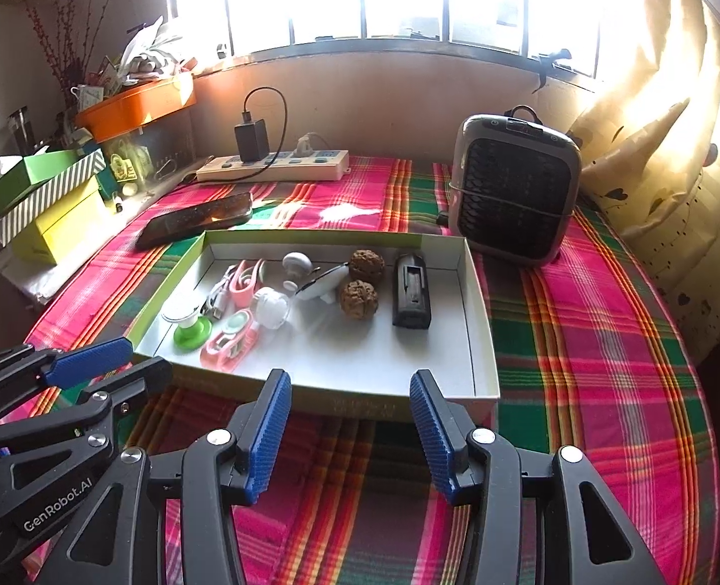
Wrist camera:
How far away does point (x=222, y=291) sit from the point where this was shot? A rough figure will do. Around 9 in
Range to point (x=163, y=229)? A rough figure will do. Around 13 in
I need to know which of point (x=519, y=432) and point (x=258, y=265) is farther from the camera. Point (x=258, y=265)
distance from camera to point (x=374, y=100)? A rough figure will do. Around 19 in
